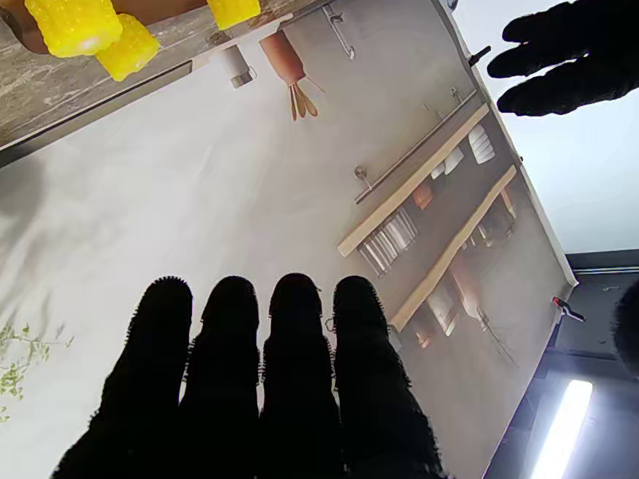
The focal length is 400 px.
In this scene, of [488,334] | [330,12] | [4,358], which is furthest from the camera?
[488,334]

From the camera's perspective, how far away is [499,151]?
1.097 meters

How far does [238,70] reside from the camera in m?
0.751

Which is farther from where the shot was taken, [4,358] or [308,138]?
[308,138]

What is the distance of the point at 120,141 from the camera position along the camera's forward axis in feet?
2.070

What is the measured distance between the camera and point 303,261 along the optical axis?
0.774 m

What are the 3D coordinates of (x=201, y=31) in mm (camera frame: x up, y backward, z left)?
(275, -524, 156)

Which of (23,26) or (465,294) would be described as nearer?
(23,26)

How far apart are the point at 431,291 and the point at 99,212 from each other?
68.9 cm

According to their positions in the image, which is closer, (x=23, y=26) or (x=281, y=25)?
(x=23, y=26)

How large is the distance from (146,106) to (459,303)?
2.568 feet

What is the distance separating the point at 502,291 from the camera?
1051 mm

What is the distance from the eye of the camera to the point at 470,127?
3.402 feet

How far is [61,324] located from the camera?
0.563 m

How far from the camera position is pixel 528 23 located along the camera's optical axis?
11.77 inches

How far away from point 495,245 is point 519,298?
16.8 centimetres

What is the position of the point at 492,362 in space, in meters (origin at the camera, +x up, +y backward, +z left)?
(-0.306, -1.002, -0.426)

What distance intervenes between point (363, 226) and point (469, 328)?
384 mm

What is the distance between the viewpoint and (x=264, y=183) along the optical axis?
75.6 centimetres

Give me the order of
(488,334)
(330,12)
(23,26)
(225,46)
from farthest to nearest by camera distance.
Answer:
(488,334) > (330,12) > (225,46) > (23,26)

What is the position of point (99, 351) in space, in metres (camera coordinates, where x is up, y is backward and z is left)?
(-0.169, -0.585, 0.330)

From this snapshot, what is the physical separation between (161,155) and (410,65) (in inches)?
24.03

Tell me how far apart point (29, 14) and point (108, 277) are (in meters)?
0.445
